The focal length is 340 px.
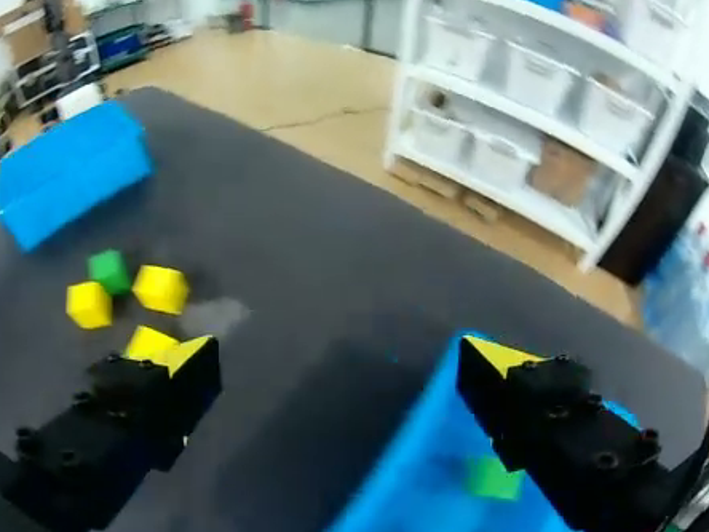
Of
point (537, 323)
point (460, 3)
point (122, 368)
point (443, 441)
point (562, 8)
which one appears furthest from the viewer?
point (460, 3)

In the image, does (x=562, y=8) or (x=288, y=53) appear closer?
(x=562, y=8)

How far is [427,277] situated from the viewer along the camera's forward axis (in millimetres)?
332

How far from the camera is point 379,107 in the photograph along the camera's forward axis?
203.4cm

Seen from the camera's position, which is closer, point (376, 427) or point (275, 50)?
point (376, 427)

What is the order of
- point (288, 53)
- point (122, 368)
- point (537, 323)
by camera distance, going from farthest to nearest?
point (288, 53), point (537, 323), point (122, 368)

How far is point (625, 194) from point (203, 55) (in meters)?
3.549

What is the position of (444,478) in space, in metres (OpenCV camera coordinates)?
(0.066, 0.161, 0.209)

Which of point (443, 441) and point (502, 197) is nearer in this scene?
point (443, 441)

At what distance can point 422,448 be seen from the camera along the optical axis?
0.224 meters

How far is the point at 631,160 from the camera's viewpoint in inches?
36.64

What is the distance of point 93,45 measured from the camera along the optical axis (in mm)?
2213

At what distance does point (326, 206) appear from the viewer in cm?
38.1

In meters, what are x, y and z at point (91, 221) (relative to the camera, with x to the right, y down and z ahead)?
(-0.331, -0.045, 0.329)

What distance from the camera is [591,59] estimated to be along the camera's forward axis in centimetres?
106.1

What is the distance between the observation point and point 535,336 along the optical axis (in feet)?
0.969

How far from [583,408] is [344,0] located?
3.585 metres

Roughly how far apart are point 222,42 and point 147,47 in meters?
1.024

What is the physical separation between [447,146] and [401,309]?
126.8cm

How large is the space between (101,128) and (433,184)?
1.391 meters

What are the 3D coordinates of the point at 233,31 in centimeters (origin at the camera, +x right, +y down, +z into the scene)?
(-141.2, -266.8, 302.2)

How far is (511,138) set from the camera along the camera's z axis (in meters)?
1.230

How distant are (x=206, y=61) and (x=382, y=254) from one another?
315.1cm
